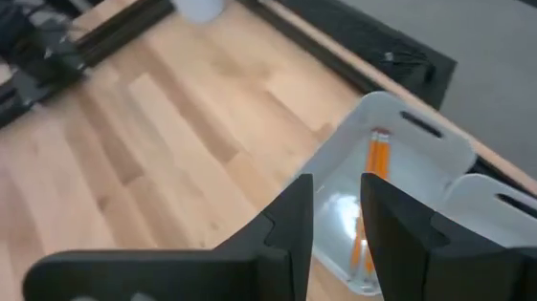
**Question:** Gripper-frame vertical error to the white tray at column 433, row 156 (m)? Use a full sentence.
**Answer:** The gripper's vertical error to the white tray at column 433, row 156, expressed in its own frame, is 0.110 meters down.

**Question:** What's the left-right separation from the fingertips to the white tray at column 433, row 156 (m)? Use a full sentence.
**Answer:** The arm's lateral step to align the jaws with the white tray at column 433, row 156 is 0.146 meters right.

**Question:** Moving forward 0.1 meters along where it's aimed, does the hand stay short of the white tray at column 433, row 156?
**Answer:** Yes

